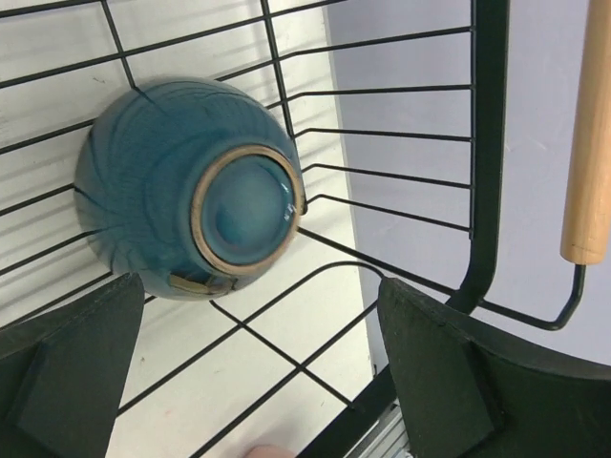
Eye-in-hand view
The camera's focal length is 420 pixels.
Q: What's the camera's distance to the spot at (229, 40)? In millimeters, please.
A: It's about 262 mm away.
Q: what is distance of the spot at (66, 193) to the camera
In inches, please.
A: About 8.5 in from the camera.
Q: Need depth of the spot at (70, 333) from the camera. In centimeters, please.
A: I'd estimate 8.7 cm.
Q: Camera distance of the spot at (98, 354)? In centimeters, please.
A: Maybe 10.3 cm.
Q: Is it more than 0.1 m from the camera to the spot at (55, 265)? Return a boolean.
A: true
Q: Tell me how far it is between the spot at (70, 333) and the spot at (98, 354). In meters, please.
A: Close to 0.018 m.
